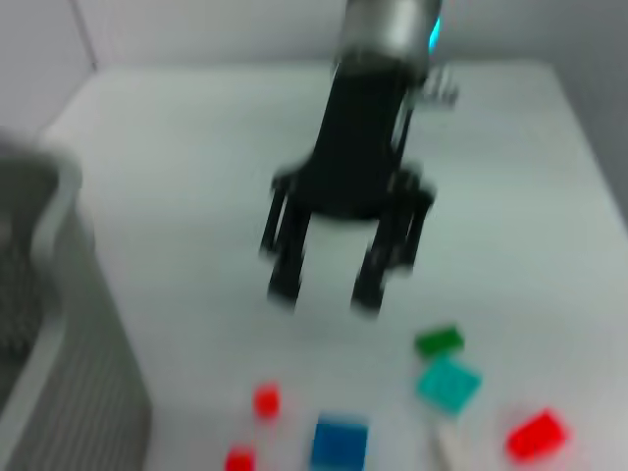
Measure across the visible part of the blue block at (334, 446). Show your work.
Physical span ≈ 3.2 cm
Edges: (313, 443), (365, 452)
Span in pixels = √((365 - 313)² + (452 - 443)²) = 53 px
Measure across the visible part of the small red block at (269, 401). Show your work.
Physical span ≈ 1.7 cm
Edges: (253, 401), (280, 401)
Span in pixels = 280 - 253 = 27 px
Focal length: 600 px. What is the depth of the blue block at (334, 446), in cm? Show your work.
Depth = focal length · physical span / span in pixels = 600 · 3.2 / 53 = 36.2 cm
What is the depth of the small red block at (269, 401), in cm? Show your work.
Depth = focal length · physical span / span in pixels = 600 · 1.7 / 27 = 37.8 cm
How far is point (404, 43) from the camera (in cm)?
32.9
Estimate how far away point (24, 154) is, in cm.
30.0
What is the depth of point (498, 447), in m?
0.365
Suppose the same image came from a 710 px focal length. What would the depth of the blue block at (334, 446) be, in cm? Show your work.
Depth = focal length · physical span / span in pixels = 710 · 3.2 / 53 = 42.9 cm
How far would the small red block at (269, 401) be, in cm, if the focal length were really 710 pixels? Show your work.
Depth = focal length · physical span / span in pixels = 710 · 1.7 / 27 = 44.7 cm
